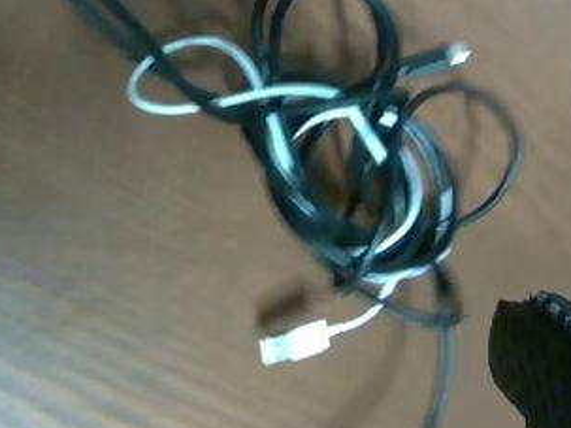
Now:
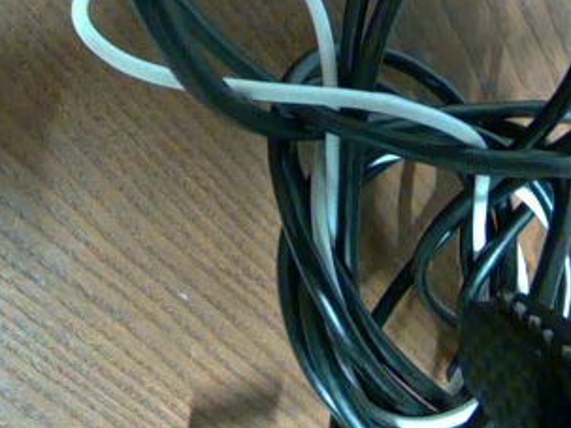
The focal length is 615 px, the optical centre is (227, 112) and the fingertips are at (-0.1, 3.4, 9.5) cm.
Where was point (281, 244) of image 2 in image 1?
[264, 182]
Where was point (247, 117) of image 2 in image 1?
[226, 116]
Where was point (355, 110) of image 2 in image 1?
[275, 97]
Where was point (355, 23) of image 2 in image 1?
[257, 58]
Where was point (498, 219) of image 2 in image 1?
[381, 140]
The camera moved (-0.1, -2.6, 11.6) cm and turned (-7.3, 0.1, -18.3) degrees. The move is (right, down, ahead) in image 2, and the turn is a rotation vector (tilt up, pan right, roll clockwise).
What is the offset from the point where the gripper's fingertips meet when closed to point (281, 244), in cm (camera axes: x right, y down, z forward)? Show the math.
Same point in image 1: (264, 182)
Lens distortion: small
Corrected for the turn = (264, 182) rotated by (7.3, -0.1, 18.3) degrees = (251, 112)
Shift in y = 112 - 244 = -132 px
Pixels from centre = 112 - 112 = 0 px
Depth = (focal length * move down - pixels from centre * move ahead) / shift = (615 * (-2.6) - 0 * 11.6) / (-132) = (-1599 - 0) / (-132) = -1599 / (-132) = 12.1 cm
Right of the camera = (x - centre x) * depth / focal length = (281 - 227) * 12.1 / 615 = 1.1 cm
Down from the camera = (y - centre y) * depth / focal length = (244 - 112) * 12.1 / 615 = 2.6 cm
Offset = (right, down, depth) - fingertips = (1.1, 2.6, 12.1) - (-0.1, 3.4, 9.5) = (1.2, -0.8, 2.6) cm
Would the fingertips close on that exact spot? no
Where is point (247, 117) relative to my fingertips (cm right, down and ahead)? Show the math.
Same point in image 1: (226, 116)
Lens distortion: small
Corrected for the turn = (226, 116) rotated by (7.3, -0.1, 18.3) degrees = (236, 38)
Shift in y = 38 - 117 = -79 px
Pixels from centre = 38 - 112 = -74 px
Depth = (focal length * move down - pixels from centre * move ahead) / shift = (615 * (-2.6) - (-74) * 11.6) / (-79) = (-1599 - (-858.4)) / (-79) = -740.6 / (-79) = 9.4 cm
Right of the camera = (x - centre x) * depth / focal length = (247 - 227) * 9.4 / 615 = 0.3 cm
Down from the camera = (y - centre y) * depth / focal length = (117 - 112) * 9.4 / 615 = 0.1 cm
Offset = (right, down, depth) - fingertips = (0.3, 0.1, 9.4) - (-0.1, 3.4, 9.5) = (0.4, -3.3, -0.1) cm
Would the fingertips close on that exact spot? no
